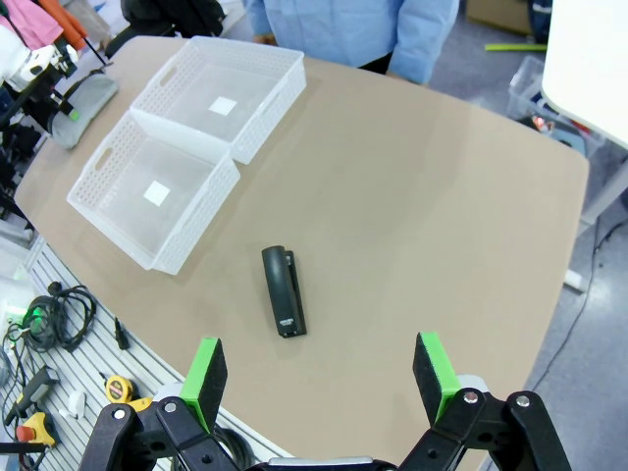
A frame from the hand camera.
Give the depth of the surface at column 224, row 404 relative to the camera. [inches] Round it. 18
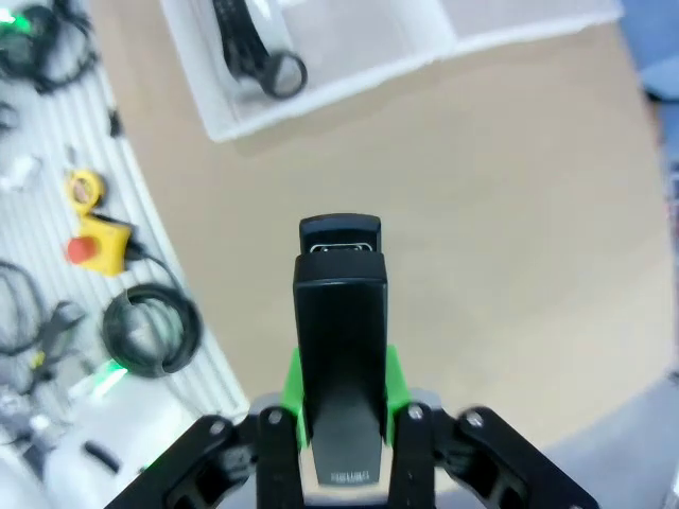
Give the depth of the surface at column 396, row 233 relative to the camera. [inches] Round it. 15
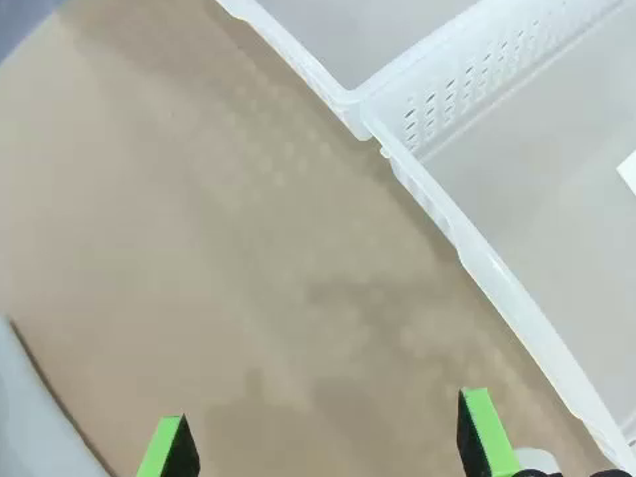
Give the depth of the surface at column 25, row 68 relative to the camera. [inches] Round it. 12
